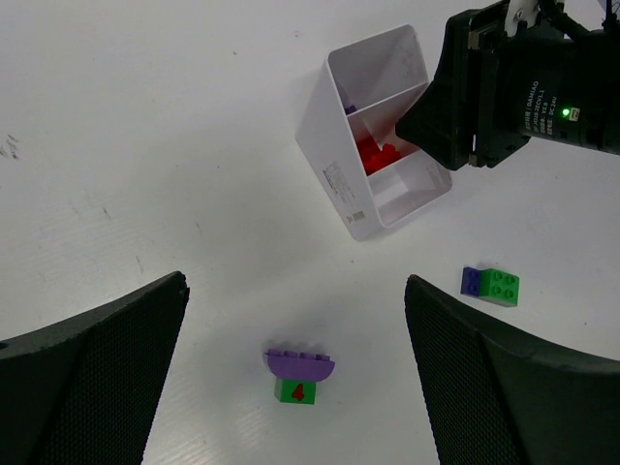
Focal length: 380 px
Taking depth into account, what's the distance between the spot at 148,422 and the spot at 32,255?
=> It's about 0.297 m.
Taking depth into account, what's the distance between the spot at 580,18 and the spot at 330,409?
=> It's about 0.689 m.
Taking depth into account, what's the distance between the spot at 520,313 and the spot at 448,47?
=> It's about 0.342 m.
